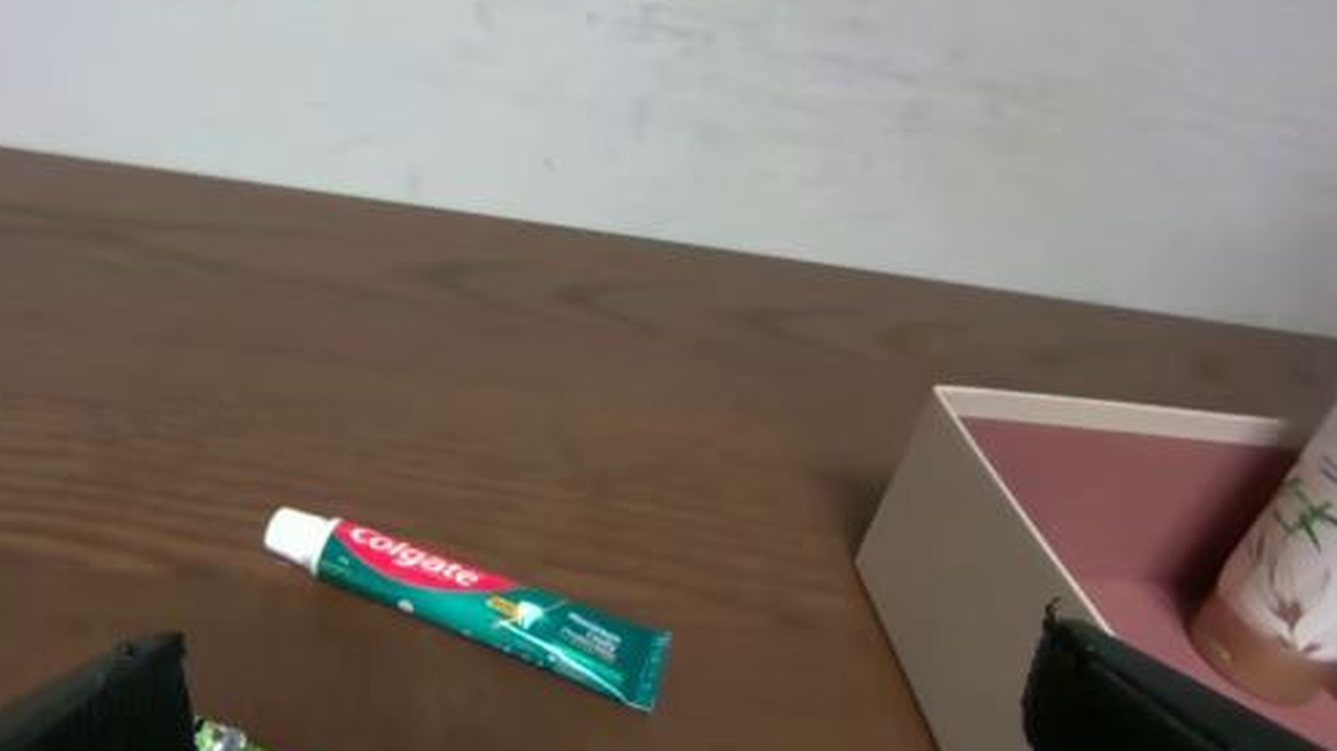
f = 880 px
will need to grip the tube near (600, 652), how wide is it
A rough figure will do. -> 2 cm
